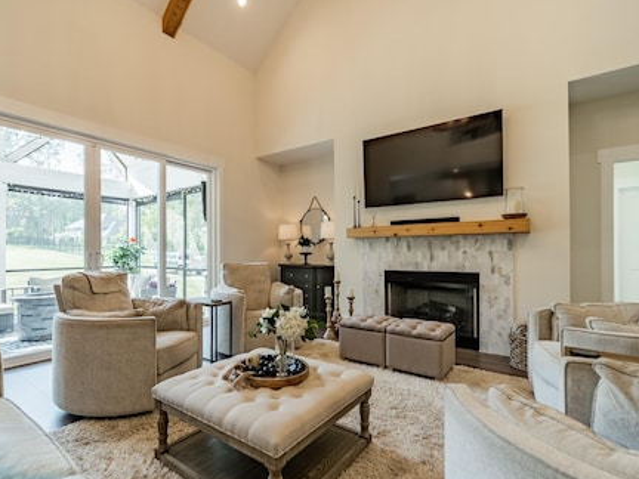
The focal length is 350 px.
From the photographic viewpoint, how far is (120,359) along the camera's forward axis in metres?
2.00

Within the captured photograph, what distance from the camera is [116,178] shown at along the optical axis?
3783 millimetres

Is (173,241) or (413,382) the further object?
(173,241)

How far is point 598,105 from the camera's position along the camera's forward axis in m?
3.97

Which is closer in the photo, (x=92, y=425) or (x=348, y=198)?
(x=92, y=425)

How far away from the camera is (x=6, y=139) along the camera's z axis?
9.60 ft

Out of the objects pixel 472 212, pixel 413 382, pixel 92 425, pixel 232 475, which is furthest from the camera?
pixel 472 212

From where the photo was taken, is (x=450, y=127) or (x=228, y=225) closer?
(x=450, y=127)

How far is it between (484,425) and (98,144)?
4136 mm

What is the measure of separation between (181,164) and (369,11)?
9.94 ft

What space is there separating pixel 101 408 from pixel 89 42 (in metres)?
3.52

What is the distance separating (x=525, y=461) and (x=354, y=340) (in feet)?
8.68

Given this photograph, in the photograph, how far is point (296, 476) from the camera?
1.50 metres

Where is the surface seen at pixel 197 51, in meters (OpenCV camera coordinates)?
(-1.63, -2.48, 4.57)

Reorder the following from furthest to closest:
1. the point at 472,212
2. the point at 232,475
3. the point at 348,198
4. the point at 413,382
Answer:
the point at 348,198 > the point at 472,212 > the point at 413,382 > the point at 232,475

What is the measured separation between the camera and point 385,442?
189 cm

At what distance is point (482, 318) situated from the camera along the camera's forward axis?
3.81m

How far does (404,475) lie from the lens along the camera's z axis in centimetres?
163

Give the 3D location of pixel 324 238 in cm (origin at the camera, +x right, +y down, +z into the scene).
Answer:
(4, 0, 522)

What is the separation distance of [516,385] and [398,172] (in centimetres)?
246

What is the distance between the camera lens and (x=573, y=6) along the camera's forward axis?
3.51 meters

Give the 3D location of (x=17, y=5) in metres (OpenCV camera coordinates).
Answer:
(-2.67, -2.06, 2.90)

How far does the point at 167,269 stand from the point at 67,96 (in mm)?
2164
